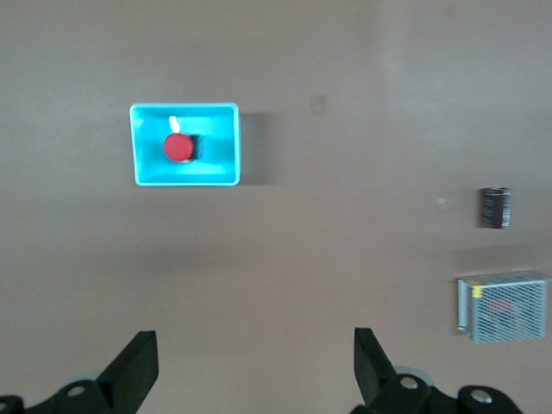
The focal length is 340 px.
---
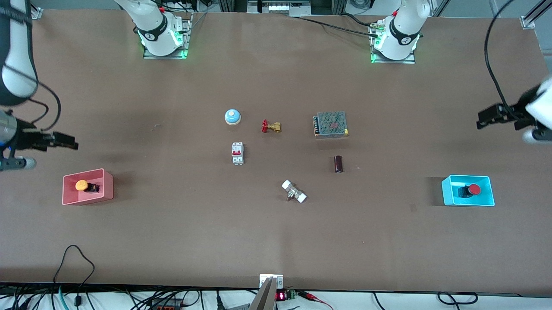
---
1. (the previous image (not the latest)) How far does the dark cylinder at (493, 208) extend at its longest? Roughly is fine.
Approximately 64 millimeters.
